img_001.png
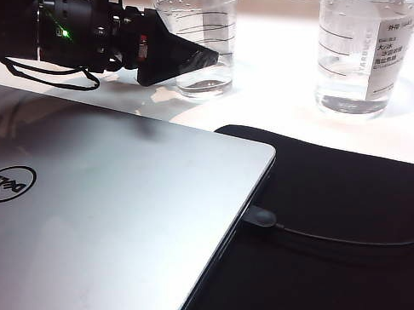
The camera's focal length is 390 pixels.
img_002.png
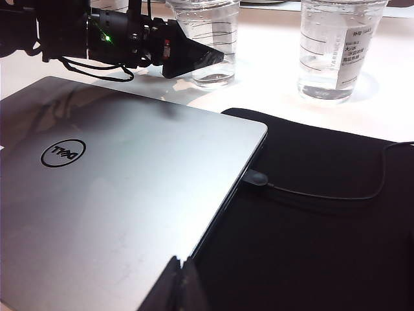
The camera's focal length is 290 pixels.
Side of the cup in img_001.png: right.
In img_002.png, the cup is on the right.
